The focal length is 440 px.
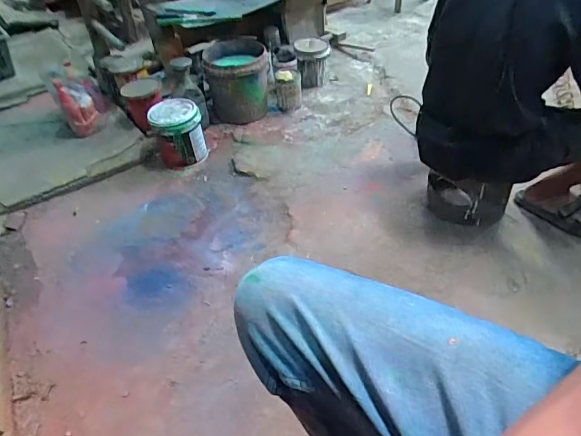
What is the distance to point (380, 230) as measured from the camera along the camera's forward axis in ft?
4.472

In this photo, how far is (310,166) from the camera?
65.02 inches

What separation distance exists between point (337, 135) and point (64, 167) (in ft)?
3.532

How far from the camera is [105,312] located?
1.217 meters

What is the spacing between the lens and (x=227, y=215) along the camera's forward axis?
1500 millimetres

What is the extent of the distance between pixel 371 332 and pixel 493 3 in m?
0.960

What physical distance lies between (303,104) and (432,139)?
970 millimetres

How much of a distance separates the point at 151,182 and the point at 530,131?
1226mm

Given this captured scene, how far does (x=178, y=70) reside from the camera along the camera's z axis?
1.750 metres

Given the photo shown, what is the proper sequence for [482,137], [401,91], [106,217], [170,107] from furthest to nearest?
1. [401,91]
2. [170,107]
3. [106,217]
4. [482,137]

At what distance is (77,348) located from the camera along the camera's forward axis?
114.6 cm

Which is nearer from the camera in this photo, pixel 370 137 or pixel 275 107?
pixel 370 137

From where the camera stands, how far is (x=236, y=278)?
128.3 centimetres

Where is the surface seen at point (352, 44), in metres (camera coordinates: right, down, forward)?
(0.353, -0.983, 2.501)

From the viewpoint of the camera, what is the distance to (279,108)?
6.451ft

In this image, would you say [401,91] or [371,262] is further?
[401,91]

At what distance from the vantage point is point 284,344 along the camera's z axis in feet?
1.290

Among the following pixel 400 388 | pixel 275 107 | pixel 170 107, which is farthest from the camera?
pixel 275 107

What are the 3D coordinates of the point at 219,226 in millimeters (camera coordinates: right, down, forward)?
(-238, 28, 1468)

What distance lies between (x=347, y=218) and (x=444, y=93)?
468 mm

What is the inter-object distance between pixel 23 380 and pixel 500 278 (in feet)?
4.142

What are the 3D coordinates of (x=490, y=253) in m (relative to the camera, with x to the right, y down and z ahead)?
(0.580, 0.102, 1.277)

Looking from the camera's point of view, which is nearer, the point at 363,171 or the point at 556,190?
the point at 556,190
